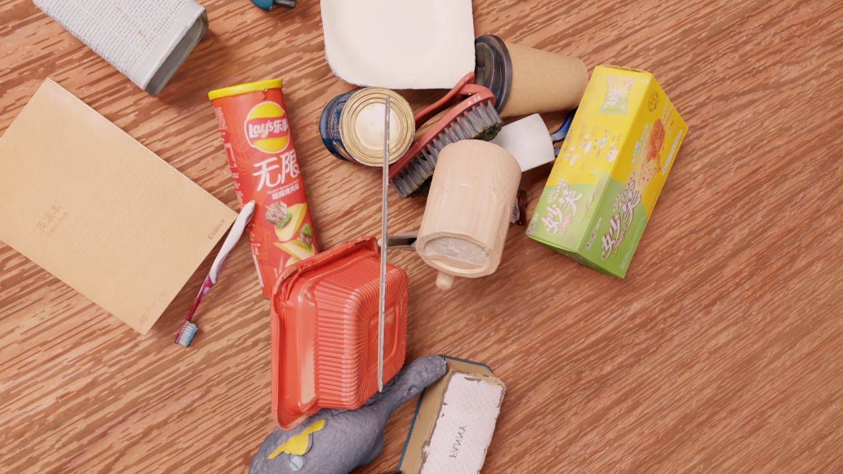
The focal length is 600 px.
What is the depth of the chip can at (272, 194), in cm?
61.1
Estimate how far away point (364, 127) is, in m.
0.574
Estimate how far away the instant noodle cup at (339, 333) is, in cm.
60.6
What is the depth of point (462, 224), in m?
0.544
